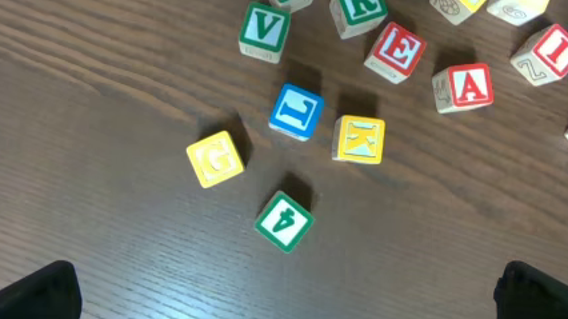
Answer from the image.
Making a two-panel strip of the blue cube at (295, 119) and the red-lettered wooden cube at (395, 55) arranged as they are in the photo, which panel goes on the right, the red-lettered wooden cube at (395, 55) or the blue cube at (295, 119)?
the red-lettered wooden cube
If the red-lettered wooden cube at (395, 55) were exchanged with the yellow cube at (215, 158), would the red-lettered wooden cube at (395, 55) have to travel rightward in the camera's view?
no
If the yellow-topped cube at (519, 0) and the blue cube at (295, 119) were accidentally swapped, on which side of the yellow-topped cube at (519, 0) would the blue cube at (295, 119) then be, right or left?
right
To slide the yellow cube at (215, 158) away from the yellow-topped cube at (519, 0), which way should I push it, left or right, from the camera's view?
left
